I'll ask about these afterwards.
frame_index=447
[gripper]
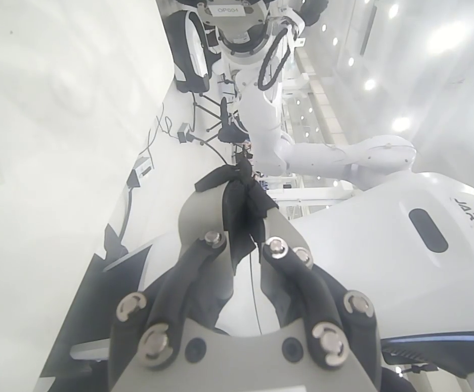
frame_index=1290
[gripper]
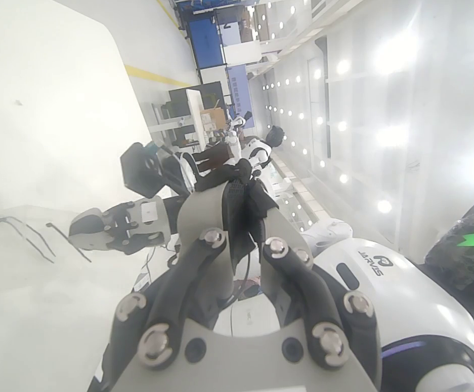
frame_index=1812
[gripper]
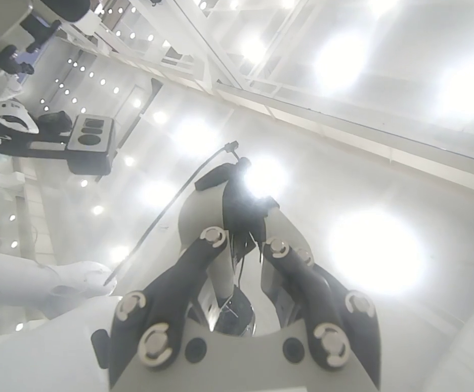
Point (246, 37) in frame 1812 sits 409 cm from the camera.
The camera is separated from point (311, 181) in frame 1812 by 285 cm.
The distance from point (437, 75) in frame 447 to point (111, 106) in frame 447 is 547 cm.
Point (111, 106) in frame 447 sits 38 cm from the camera.
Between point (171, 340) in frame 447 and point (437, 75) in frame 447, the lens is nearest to point (171, 340) in frame 447.
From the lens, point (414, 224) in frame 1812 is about 208 cm away.
